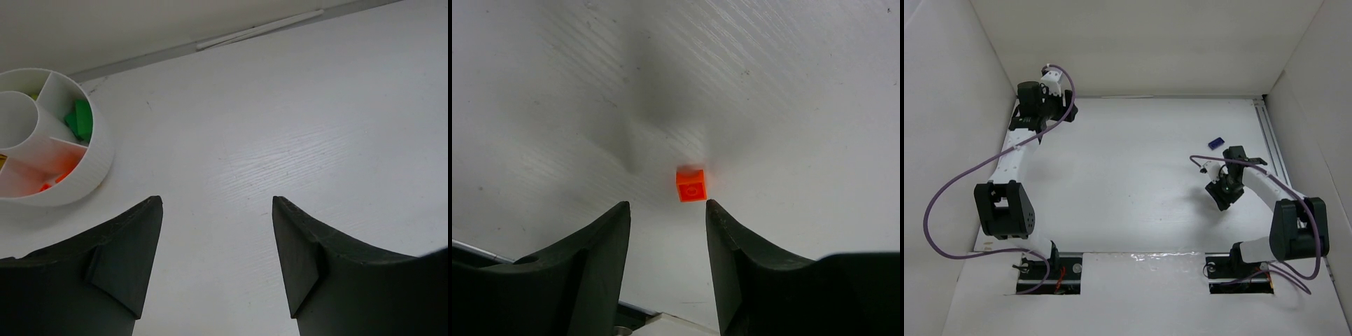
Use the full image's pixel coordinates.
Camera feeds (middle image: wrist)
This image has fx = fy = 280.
left or right of the jaws: the little orange lego located at [691, 184]
Options: left | right
right
What forward distance along the gripper's axis separates the fingertips from the little orange lego located at [691, 184] (centimetres)?
1.5 cm
